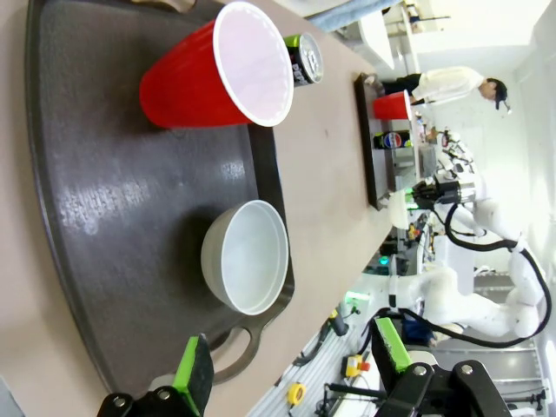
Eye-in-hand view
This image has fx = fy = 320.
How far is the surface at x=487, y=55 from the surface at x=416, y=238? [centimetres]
256.5 cm

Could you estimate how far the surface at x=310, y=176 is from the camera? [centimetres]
53.8 cm

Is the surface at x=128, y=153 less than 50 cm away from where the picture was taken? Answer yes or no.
yes

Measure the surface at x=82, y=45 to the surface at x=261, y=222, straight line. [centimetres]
25.2 cm

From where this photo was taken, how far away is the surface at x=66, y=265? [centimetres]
18.8 cm

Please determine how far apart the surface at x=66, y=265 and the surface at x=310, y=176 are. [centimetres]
41.9 cm

